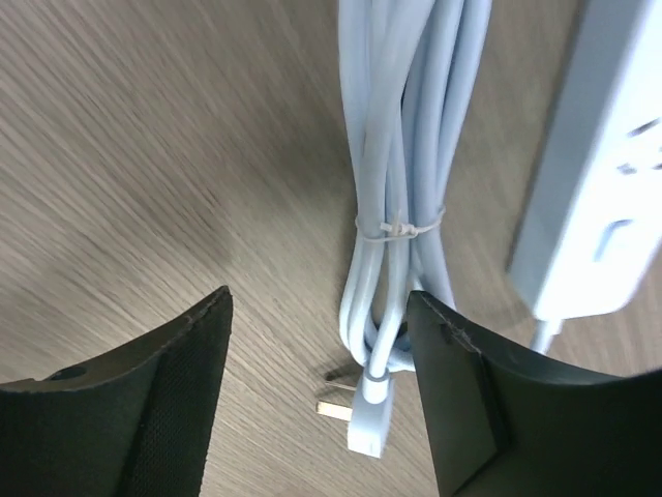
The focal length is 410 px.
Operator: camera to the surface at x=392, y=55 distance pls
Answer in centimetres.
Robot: 10.9
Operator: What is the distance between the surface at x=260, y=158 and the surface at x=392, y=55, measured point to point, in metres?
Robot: 0.056
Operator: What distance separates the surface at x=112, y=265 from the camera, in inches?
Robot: 6.0
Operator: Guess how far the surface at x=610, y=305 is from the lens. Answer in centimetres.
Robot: 17.0
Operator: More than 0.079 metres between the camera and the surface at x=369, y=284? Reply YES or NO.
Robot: YES
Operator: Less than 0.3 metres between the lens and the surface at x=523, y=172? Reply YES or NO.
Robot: YES
